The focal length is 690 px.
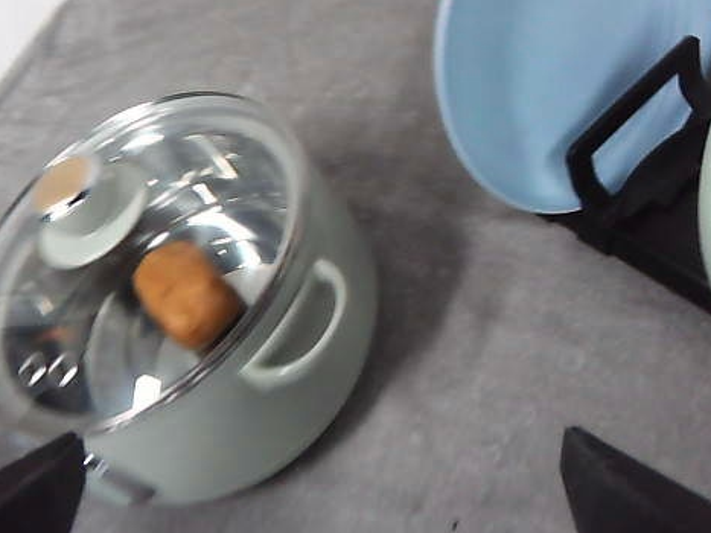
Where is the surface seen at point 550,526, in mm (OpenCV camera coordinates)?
(102, 137, 365)

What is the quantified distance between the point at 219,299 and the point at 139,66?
1.533ft

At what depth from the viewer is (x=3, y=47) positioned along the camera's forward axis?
118.2cm

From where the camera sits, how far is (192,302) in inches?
16.57

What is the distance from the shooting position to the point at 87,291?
1.550 feet

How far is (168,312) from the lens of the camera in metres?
0.424

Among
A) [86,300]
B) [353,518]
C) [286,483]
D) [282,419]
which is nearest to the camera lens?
[282,419]

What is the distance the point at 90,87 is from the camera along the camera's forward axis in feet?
2.638

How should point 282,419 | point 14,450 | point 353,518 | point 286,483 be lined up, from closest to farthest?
point 282,419, point 353,518, point 286,483, point 14,450

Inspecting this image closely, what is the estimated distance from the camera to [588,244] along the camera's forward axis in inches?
17.67

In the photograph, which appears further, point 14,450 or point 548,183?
point 14,450

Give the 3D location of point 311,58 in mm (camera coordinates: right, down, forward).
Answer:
(-43, -201, 673)

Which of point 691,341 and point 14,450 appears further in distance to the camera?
point 14,450

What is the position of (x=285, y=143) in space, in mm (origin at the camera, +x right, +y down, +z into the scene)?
(-41, -72, 407)

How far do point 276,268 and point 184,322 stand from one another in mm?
96

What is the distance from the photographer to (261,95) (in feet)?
2.197

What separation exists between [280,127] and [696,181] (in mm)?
257

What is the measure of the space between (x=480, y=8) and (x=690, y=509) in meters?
0.336

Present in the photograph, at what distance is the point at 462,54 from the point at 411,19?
0.288 meters

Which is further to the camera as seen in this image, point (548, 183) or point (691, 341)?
point (548, 183)

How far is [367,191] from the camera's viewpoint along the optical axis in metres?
0.550

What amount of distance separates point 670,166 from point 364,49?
0.314 meters

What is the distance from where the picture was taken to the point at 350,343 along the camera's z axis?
396 mm
